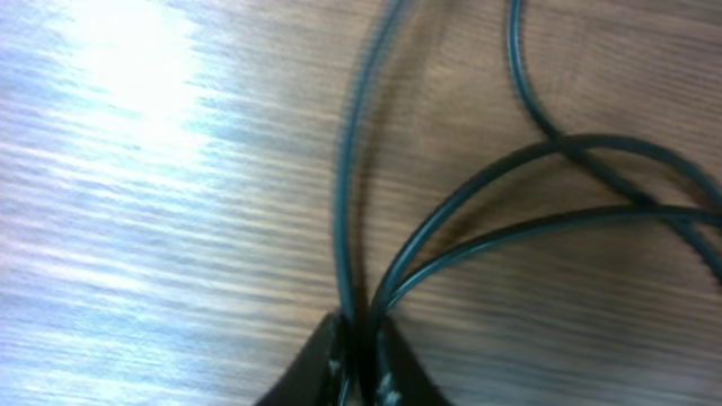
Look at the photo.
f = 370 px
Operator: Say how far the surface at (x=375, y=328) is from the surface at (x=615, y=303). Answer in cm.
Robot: It's about 6.8cm.
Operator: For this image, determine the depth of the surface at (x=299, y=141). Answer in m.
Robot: It's roughly 0.094m from the lens.
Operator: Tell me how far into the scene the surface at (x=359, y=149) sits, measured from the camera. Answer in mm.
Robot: Close to 94mm.
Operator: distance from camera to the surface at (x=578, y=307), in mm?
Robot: 101mm, roughly.
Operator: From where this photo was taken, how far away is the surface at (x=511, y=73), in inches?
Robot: That's 3.7in.
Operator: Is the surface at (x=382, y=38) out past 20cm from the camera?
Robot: No.
